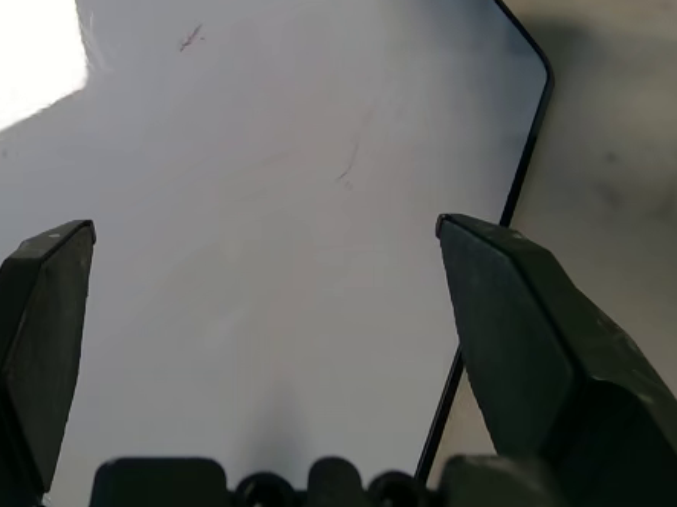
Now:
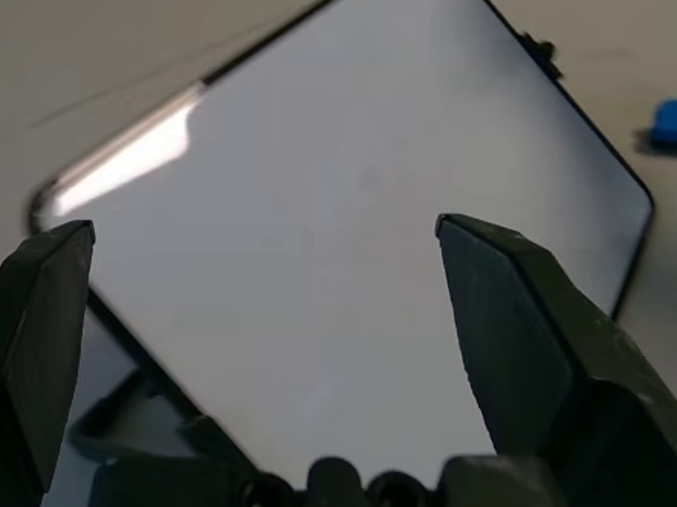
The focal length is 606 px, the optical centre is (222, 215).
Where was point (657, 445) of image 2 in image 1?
on the gripper
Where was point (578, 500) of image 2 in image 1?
on the gripper
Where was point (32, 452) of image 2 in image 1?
on the gripper
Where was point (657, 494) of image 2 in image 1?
on the gripper
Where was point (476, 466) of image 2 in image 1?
on the gripper
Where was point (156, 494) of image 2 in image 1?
on the gripper
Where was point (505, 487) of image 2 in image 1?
on the gripper
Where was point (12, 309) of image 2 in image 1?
on the gripper
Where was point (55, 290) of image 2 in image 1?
on the gripper
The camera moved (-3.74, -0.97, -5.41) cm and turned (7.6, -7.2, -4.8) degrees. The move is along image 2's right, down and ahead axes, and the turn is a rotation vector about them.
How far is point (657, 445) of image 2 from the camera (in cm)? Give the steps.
Match in image 1: it moves with the camera, so can't triangulate
Estimated depth ≈ 6.7 cm
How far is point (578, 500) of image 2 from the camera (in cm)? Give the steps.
Match in image 1: it moves with the camera, so can't triangulate
Estimated depth ≈ 8.0 cm
